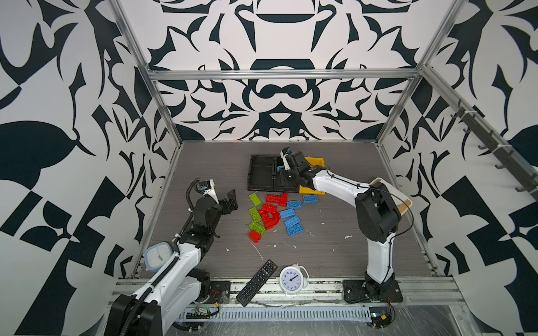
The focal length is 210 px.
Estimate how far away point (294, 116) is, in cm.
116.3
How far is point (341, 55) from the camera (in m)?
0.912
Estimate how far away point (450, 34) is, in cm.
81.3
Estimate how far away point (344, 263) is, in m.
0.825
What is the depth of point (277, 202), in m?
0.967
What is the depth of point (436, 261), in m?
0.871
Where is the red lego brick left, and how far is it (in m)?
(272, 198), 0.978 m
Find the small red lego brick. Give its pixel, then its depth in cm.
(254, 236), 87.5 cm
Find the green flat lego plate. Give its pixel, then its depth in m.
(253, 197), 0.998 m
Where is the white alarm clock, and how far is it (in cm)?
(293, 279), 75.7 cm
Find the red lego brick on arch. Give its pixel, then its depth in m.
(267, 206), 0.934 m
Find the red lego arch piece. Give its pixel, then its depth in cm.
(270, 216), 93.3 cm
